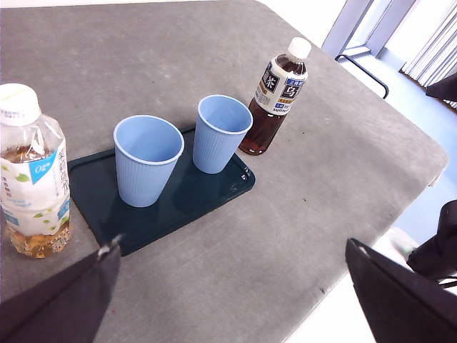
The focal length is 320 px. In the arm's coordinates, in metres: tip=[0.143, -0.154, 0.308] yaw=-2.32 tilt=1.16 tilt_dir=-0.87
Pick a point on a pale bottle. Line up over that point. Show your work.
Pale bottle: pixel (32, 172)
Going straight down, the gripper lands: below the image
Gap right in the image ≈ -0.135 m
Gap up in the image ≈ 0.119 m
Image right, in the arm's axes = (cos(yaw), sin(yaw)) = (cos(-2.32), sin(-2.32)) = (-0.681, -0.732)
Image up, in the arm's axes = (-sin(yaw), cos(yaw)) = (0.732, -0.681)
Move = gap right × image right + gap up × image up = -0.135 × (-0.681, -0.732) + 0.119 × (0.732, -0.681) = (0.179, 0.018) m
New position = tip + move = (0.143, -0.154) + (0.179, 0.018) = (0.322, -0.136) m
Length of the move = √(0.179² + 0.018²) = 0.180 m
Lined up to begin with (within 0.02 m)? 0.180 ≥ 0.02, so no
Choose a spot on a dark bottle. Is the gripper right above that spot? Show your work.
Dark bottle: pixel (278, 96)
Going straight down, the gripper lands: below the image
Gap right in the image ≈ 0.111 m
Gap up in the image ≈ 0.374 m
Image right, in the arm's axes = (cos(yaw), sin(yaw)) = (cos(-2.32), sin(-2.32)) = (-0.681, -0.732)
Image up, in the arm's axes = (-sin(yaw), cos(yaw)) = (0.732, -0.681)
Move = gap right × image right + gap up × image up = 0.111 × (-0.681, -0.732) + 0.374 × (0.732, -0.681) = (0.198, -0.336) m
New position = tip + move = (0.143, -0.154) + (0.198, -0.336) = (0.341, -0.490) m
Length of the move = √(0.198² + (-0.336)²) = 0.390 m
Lined up (within 0.02 m)? 0.390 ≥ 0.02, so no
